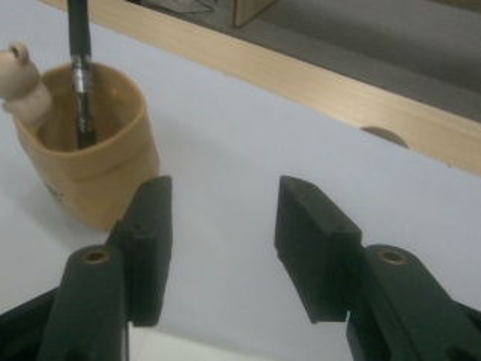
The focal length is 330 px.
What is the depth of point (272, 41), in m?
1.692
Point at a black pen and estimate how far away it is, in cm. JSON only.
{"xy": [84, 86], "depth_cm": 19.5}
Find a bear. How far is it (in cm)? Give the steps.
Position in the image: (9, 74)
Edges: (1, 98), (39, 78)
Size in pixels = √((39 − 1)² + (98 − 78)²) = 43 px
Actual size ≈ 2.2 cm
Distance = focal length × actual size / size in pixels = 330 × 2.2 / 43 = 16.9 cm
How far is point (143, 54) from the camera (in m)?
0.345
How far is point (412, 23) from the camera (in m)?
1.822
